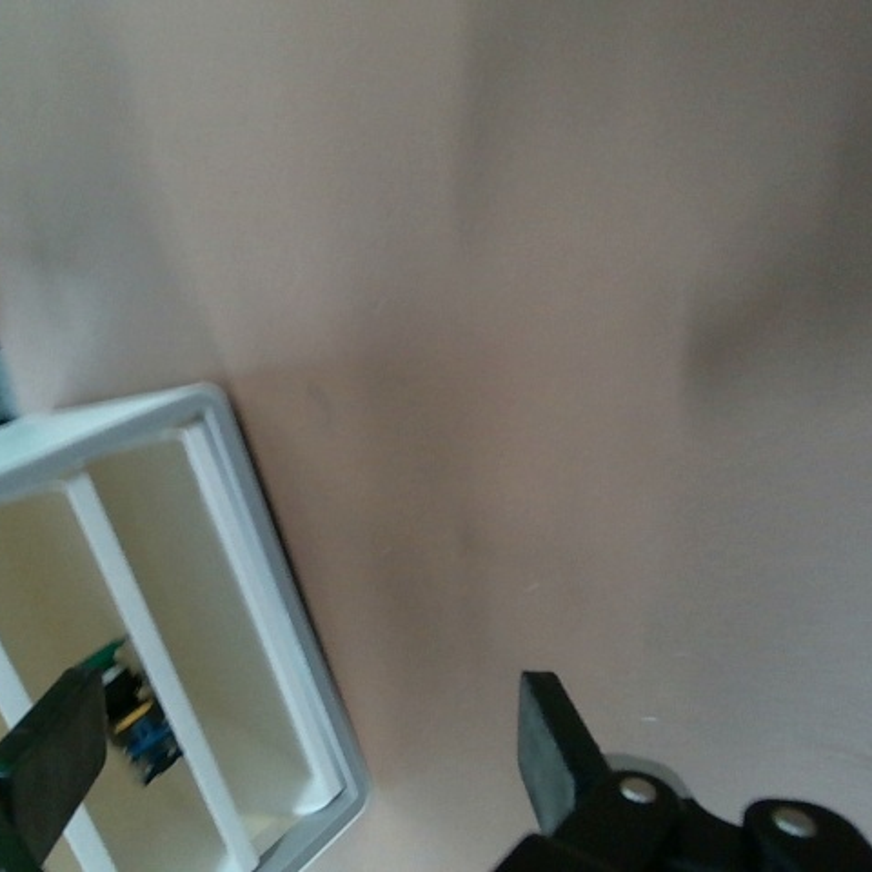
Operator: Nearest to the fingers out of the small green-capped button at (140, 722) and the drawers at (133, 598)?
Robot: the drawers
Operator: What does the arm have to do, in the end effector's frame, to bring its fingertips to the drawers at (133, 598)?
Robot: 10.2 cm to the left, 3.2 cm down, 18.7 cm forward
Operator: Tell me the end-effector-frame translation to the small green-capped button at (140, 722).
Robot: 11.2 cm to the left, 11.5 cm down, 22.3 cm forward
